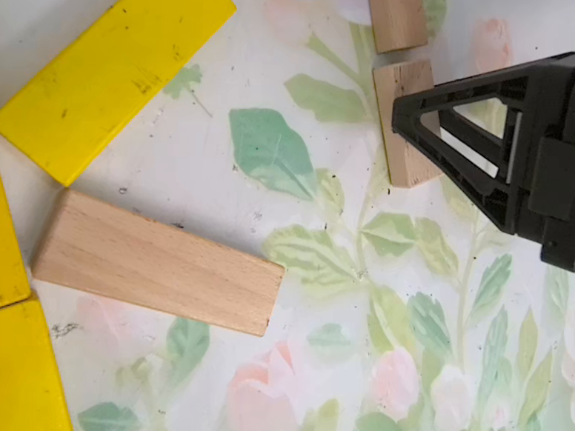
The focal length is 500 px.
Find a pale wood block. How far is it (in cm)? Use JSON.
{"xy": [114, 255], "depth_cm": 17.6}
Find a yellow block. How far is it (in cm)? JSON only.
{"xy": [75, 107], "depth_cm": 16.7}
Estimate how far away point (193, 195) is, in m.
0.207
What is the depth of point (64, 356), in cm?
18.1
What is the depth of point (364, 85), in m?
0.255
